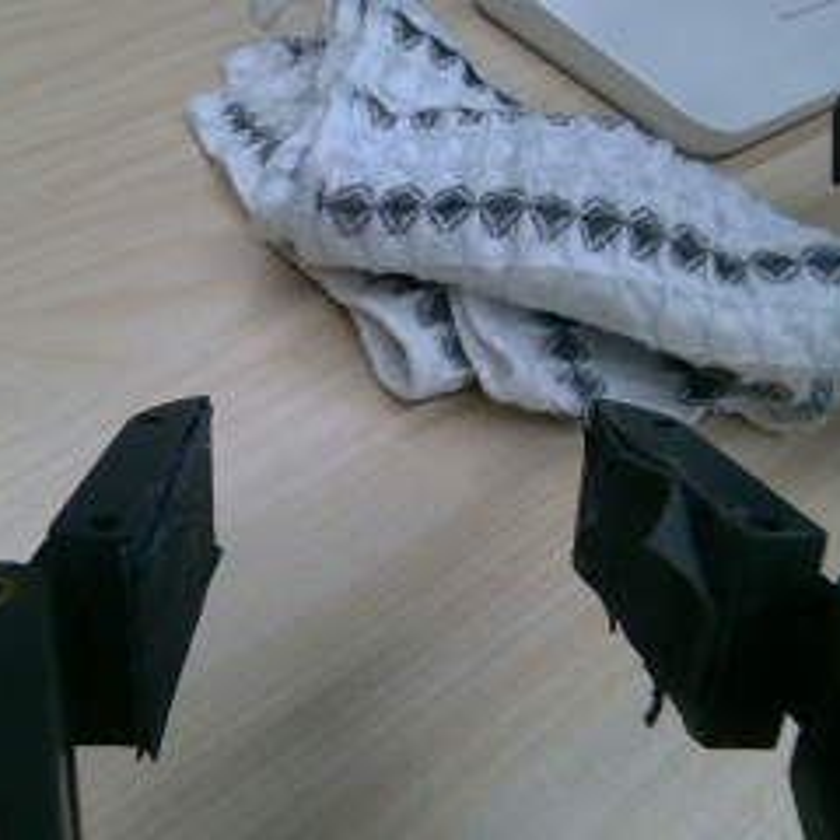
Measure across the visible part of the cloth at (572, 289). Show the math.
Real size: about 18.8 cm
Endpoints: (213, 91), (813, 422)
Apparent size = sqrt((813 - 213)^2 + (422 - 91)^2) = 685 px
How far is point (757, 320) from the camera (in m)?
0.153
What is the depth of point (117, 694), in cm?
7.2
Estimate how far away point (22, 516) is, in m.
0.145
